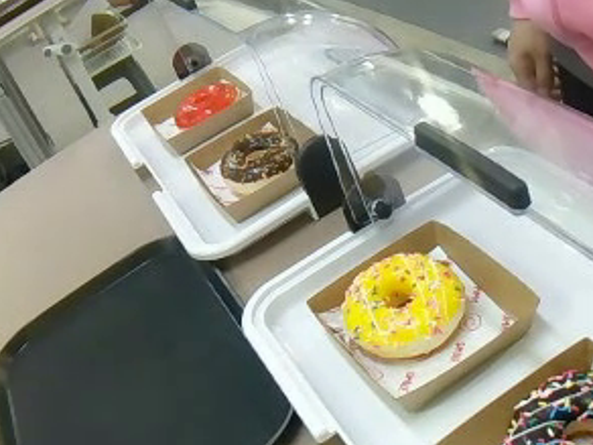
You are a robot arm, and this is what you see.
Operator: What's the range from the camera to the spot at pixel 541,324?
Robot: Around 51.2 cm.
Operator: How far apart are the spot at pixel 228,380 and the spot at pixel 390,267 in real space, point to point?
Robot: Around 16.4 cm.
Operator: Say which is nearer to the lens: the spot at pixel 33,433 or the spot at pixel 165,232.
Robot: The spot at pixel 33,433.
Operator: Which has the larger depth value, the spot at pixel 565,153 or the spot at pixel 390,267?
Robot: The spot at pixel 390,267.
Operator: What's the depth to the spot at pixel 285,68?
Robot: Around 64.3 cm.
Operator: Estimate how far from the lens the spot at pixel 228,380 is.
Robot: Around 59.6 cm.
